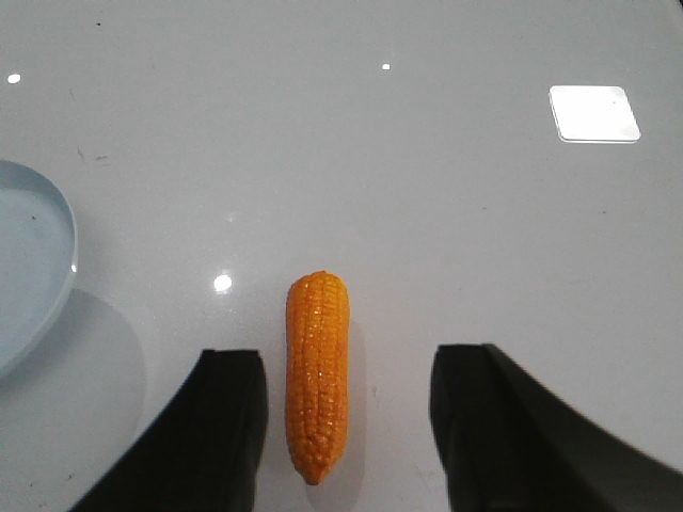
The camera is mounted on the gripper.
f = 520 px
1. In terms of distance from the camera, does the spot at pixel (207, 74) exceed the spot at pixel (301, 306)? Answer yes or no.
yes
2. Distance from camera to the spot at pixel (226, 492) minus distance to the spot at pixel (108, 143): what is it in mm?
-422 millimetres
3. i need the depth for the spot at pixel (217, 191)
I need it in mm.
461 millimetres
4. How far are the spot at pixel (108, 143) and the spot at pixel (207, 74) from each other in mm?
127 millimetres
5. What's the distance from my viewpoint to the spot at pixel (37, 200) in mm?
459 millimetres
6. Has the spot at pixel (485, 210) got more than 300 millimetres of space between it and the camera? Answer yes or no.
yes
